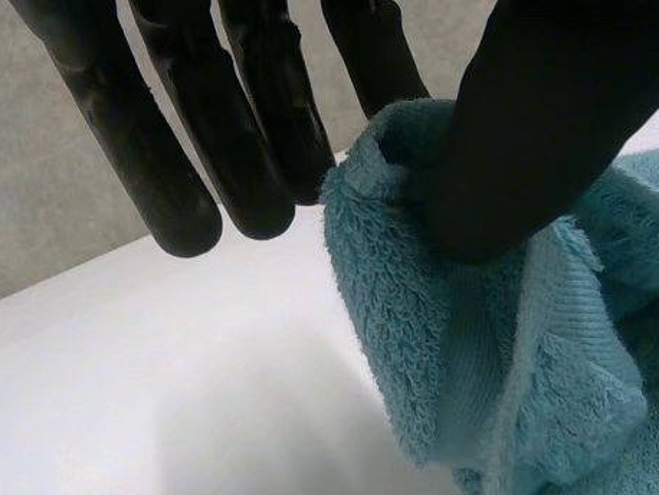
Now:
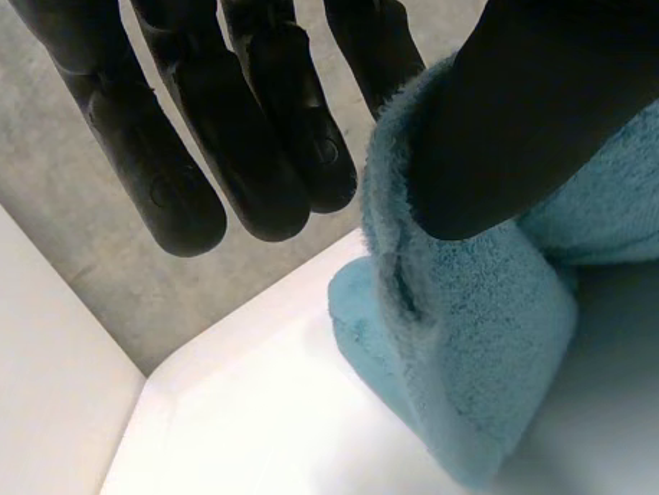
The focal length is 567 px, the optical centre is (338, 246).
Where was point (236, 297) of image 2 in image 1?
[34, 272]
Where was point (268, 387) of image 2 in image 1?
[26, 388]
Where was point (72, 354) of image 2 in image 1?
out of view
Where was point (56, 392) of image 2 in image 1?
out of view
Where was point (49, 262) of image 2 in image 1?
out of view
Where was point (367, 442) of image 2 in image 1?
[97, 473]
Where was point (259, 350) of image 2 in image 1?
[35, 341]
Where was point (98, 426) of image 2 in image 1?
out of view
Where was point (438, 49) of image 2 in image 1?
hidden
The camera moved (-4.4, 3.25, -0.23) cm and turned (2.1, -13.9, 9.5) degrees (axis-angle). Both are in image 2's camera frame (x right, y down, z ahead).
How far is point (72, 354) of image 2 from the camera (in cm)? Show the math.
Match in image 1: out of view, so can't triangulate
Depth by eye: about 54.6 cm
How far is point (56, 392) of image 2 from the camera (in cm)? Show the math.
Match in image 1: out of view, so can't triangulate
Depth by eye: about 48.7 cm
